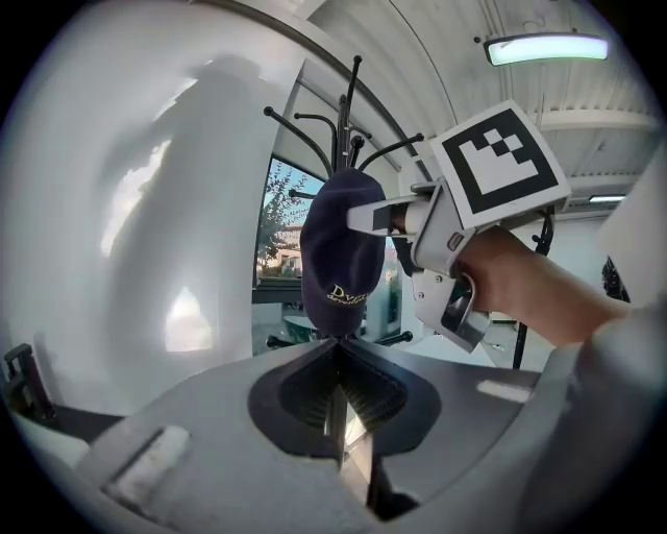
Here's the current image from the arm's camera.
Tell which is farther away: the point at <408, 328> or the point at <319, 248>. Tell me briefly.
I think the point at <408, 328>.
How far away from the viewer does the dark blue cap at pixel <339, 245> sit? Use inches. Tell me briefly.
Roughly 7.7in.
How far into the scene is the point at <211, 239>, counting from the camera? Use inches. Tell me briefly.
Close to 13.1in.
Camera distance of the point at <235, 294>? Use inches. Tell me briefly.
I'd estimate 14.6in.
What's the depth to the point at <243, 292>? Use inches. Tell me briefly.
It's roughly 15.2in from the lens.
